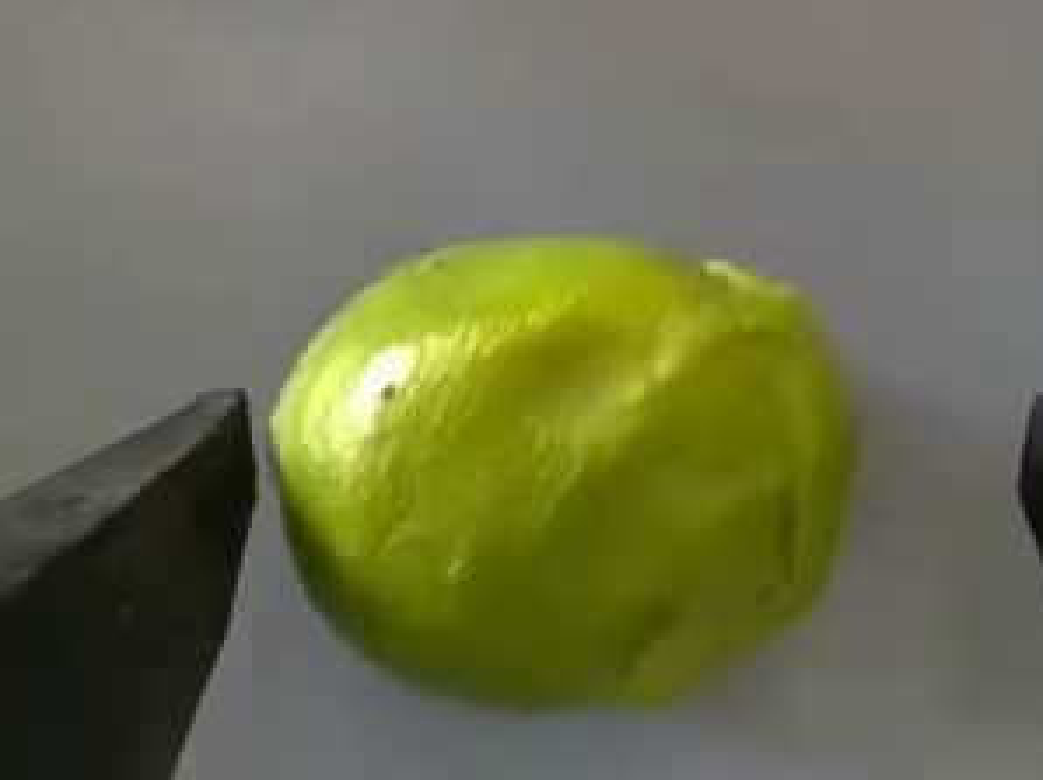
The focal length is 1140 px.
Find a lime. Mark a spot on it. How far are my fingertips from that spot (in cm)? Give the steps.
Where the fingertips would meet: pixel (646, 444), depth ≈ 11.0 cm
Lime: pixel (568, 473), depth ≈ 9.2 cm
Ahead = object depth - fingertip depth = 9.2 - 11.0 = -1.8 cm
Right of the fingertips ≈ -0.8 cm
Down from the fingertips ≈ -0.1 cm
Distance = sqrt(ahead^2 + right^2 + down^2) = sqrt((-1.8)^2 + (-0.8)^2 + (-0.1)^2) = 2.0 cm
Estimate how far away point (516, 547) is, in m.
0.093
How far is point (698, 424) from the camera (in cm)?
9.4
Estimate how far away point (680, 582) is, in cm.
9.6
